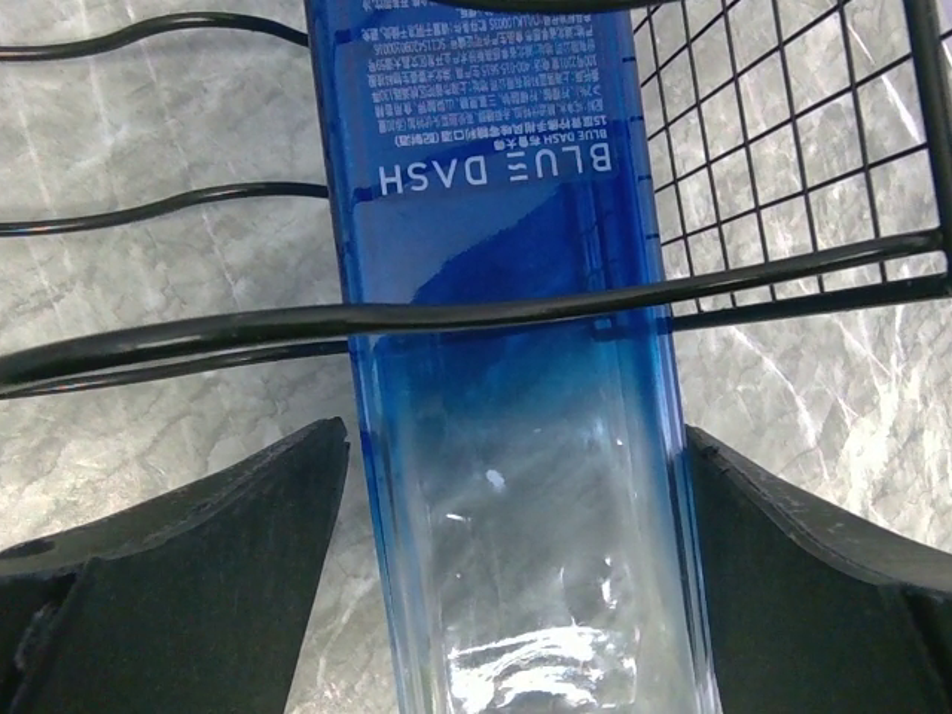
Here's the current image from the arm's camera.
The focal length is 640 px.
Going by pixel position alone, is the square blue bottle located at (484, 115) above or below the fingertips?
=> above
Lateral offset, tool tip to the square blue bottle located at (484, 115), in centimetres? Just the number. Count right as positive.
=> -0.4
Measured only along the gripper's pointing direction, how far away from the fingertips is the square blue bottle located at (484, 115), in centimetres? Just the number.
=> 2.6
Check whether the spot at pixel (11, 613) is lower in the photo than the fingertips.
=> yes
